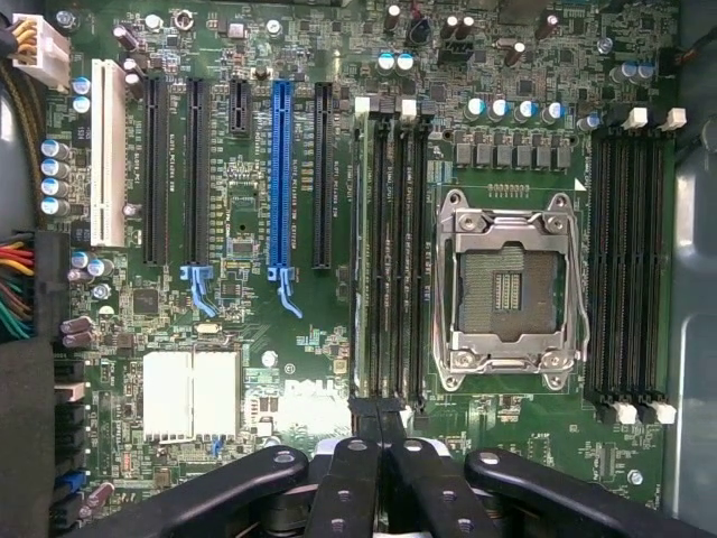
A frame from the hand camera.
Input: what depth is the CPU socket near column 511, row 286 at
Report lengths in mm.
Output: It's about 227 mm away.
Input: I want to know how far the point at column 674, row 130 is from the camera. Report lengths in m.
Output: 0.221 m or so.
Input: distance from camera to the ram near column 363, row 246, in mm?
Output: The ram near column 363, row 246 sits about 221 mm away.
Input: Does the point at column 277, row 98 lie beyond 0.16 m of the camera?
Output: yes
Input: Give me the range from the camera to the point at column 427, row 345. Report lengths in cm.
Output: 22.8 cm.
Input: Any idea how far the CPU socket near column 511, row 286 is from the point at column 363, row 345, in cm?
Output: approx 8.2 cm
